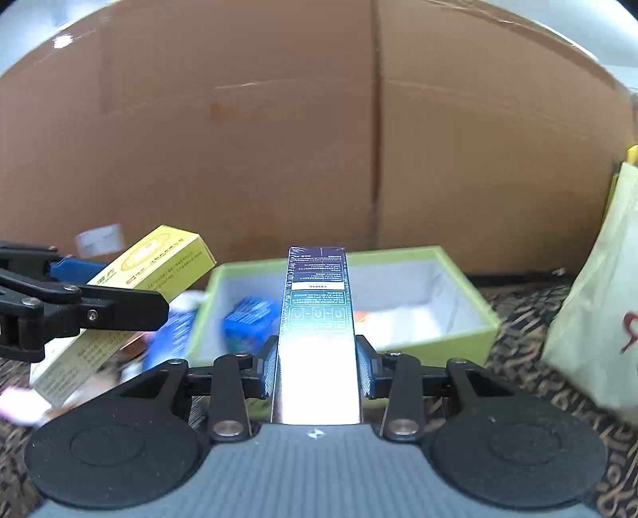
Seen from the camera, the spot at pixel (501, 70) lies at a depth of 26.6 cm.
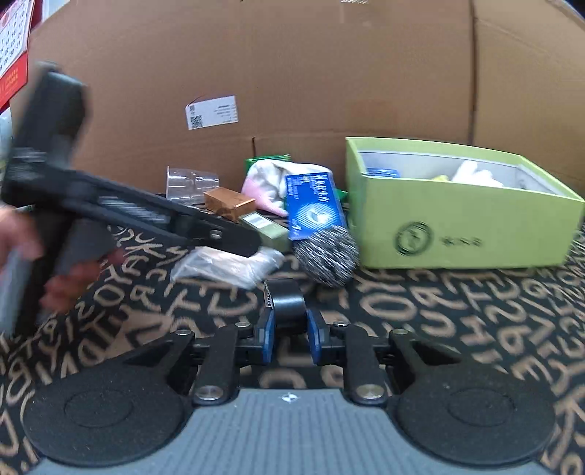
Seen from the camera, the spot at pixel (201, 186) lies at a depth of 36.7 cm.
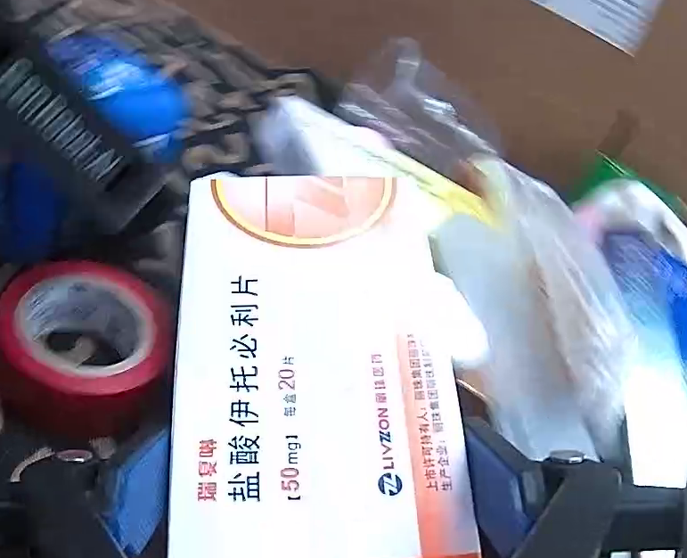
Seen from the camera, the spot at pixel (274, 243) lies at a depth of 15.3 cm.
